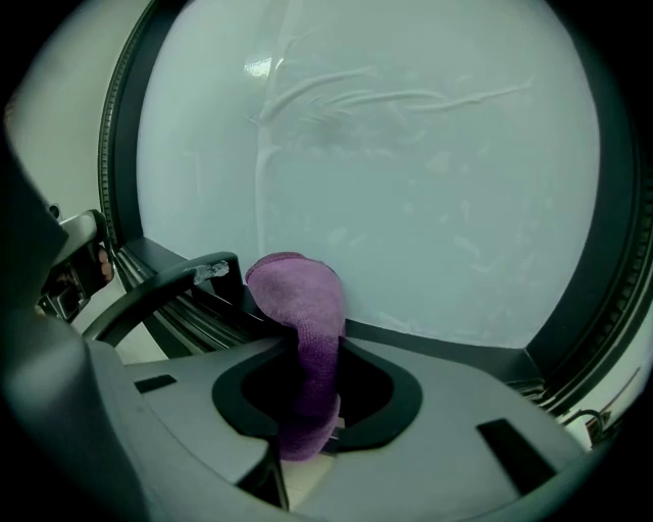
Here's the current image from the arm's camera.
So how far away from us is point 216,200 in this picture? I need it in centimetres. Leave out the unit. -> 14.1
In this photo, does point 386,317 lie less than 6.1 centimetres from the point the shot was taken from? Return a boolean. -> false
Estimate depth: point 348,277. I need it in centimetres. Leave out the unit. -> 13.3
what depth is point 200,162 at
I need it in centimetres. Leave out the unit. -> 12.9
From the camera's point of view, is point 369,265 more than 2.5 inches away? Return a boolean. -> true
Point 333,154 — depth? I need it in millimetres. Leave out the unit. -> 100
